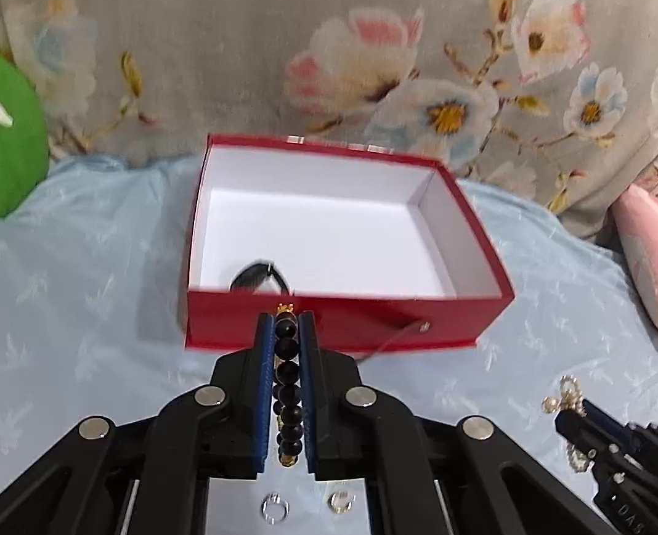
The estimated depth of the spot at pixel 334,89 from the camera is 48.7 cm.
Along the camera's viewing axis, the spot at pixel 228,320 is 31.8 cm out.
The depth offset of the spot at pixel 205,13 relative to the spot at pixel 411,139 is -20.2 cm.
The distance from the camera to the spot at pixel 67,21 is 33.2 cm.
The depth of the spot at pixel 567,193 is 65.8 cm.
